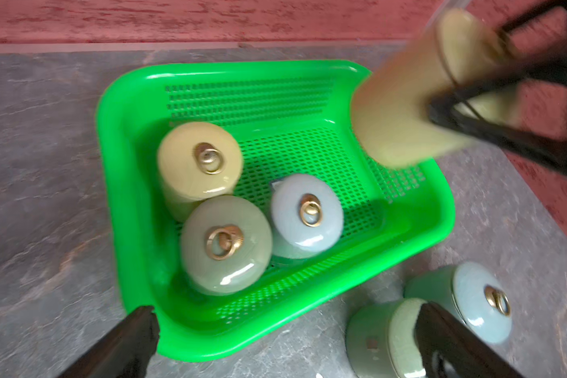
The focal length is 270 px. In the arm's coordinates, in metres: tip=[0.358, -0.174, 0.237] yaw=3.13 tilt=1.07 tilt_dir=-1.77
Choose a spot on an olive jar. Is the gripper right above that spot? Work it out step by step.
Olive jar: at (225, 245)
Where the gripper would land: (230, 334)
Offset right in the picture ≈ -0.011 m
Offset up in the picture ≈ 0.060 m
Picture right, in the arm's axes = (cos(yaw), sin(yaw)) = (cos(3.13), sin(3.13)) = (-1.000, 0.012)
Picture up, in the arm's axes = (-sin(yaw), cos(yaw)) = (-0.012, -1.000)
Move = offset right * picture right + offset up * picture up = -0.011 * (-1.000, 0.012) + 0.060 * (-0.012, -1.000) = (0.010, -0.060) m
Goal = tip + move = (0.358, -0.174) + (0.010, -0.060) = (0.368, -0.234) m
Length of the move = sqrt(0.010^2 + (-0.060)^2) = 0.061 m
Lined up (within 0.02 m)? 0.061 >= 0.02, so no
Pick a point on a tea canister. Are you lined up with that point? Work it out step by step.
Tea canister: at (401, 107)
Where the gripper would land: (230, 334)
Offset right in the picture ≈ 0.086 m
Offset up in the picture ≈ 0.122 m
Picture right, in the arm's axes = (cos(yaw), sin(yaw)) = (cos(3.13), sin(3.13)) = (-1.000, 0.012)
Picture up, in the arm's axes = (-sin(yaw), cos(yaw)) = (-0.012, -1.000)
Move = offset right * picture right + offset up * picture up = 0.086 * (-1.000, 0.012) + 0.122 * (-0.012, -1.000) = (-0.087, -0.121) m
Goal = tip + move = (0.358, -0.174) + (-0.087, -0.121) = (0.271, -0.295) m
Length of the move = sqrt((-0.087)^2 + (-0.121)^2) = 0.149 m
Lined up (within 0.02 m)? 0.149 >= 0.02, so no
